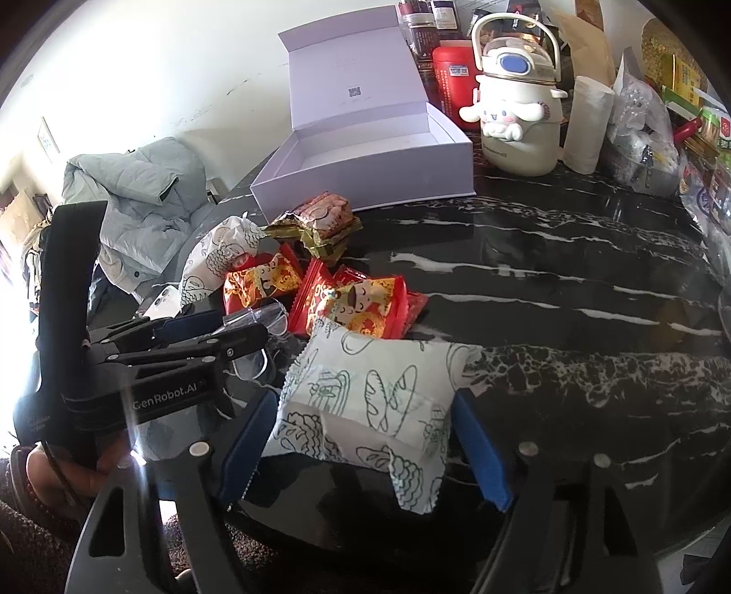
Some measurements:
depth reading for the cartoon-dog jug seen at (516, 114) (cm): 18.4
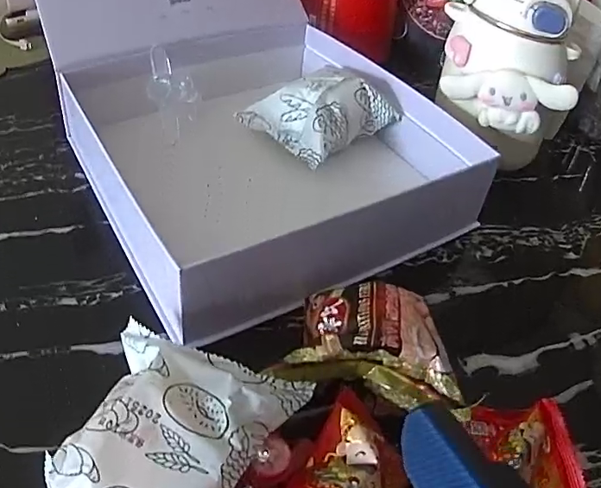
depth reading for the white bread packet seen at (169, 472) (cm): 17.4
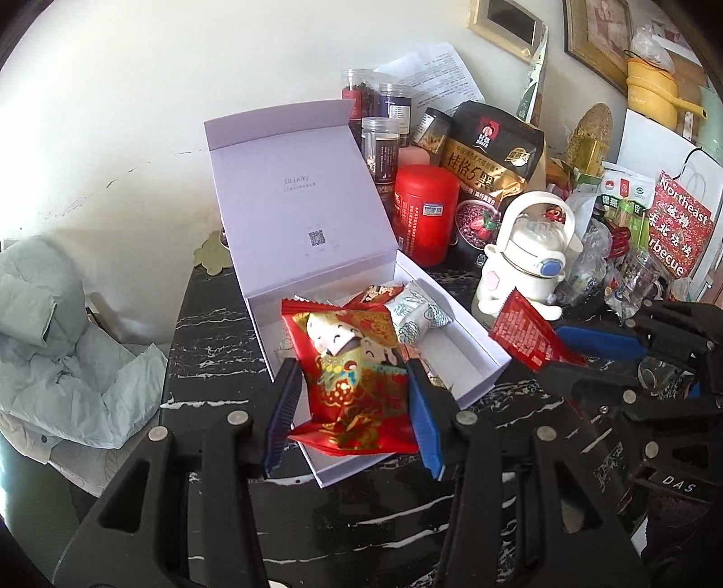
depth reading for the red canister seen at (424, 212) (cm): 38.5
